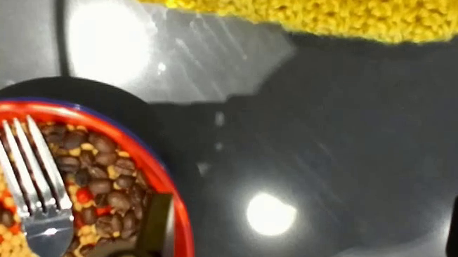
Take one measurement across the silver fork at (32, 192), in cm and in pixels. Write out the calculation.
Physical size ≈ 2.6 cm
Edge pixels: (13, 199), (63, 181)
Size in the image = sqrt((63 - 13)^2 + (199 - 181)^2) = 53 px
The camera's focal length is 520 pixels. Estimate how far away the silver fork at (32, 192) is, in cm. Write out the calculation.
Depth = focal length * physical size / size in the image = 520 * 2.6 / 53 = 25.5 cm
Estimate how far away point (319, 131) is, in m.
0.273
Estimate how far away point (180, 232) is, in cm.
22.9
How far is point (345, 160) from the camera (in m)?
0.278
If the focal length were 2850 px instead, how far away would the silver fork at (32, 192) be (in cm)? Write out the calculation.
Depth = focal length * physical size / size in the image = 2850 * 2.6 / 53 = 139.8 cm
